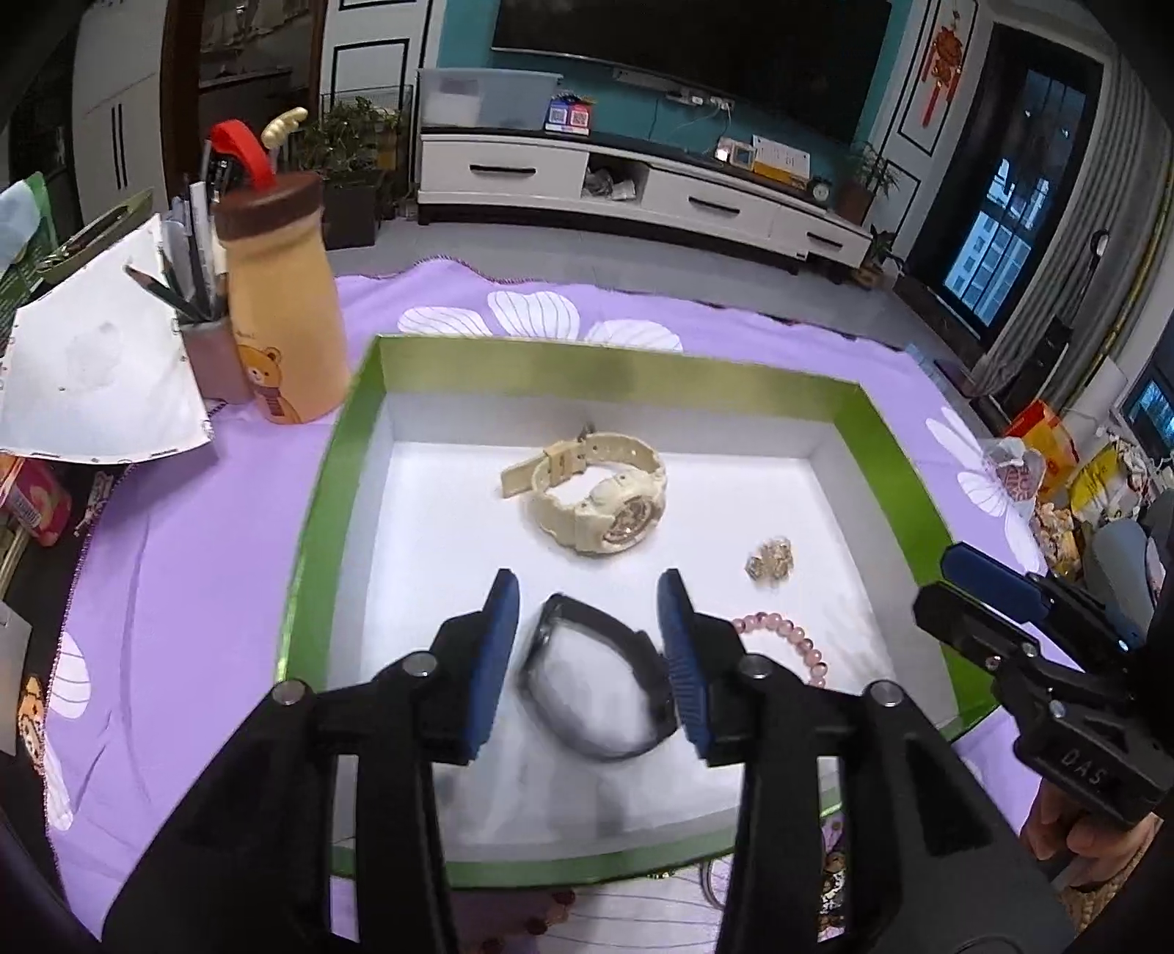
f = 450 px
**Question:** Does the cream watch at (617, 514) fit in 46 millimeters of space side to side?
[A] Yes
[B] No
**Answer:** [B] No

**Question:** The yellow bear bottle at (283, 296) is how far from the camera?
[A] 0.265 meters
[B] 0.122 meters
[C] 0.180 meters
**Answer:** [C] 0.180 meters

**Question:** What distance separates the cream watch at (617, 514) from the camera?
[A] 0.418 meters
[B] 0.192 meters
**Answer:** [B] 0.192 meters

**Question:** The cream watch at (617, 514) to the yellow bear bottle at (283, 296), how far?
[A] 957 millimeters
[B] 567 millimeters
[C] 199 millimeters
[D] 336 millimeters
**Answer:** [C] 199 millimeters

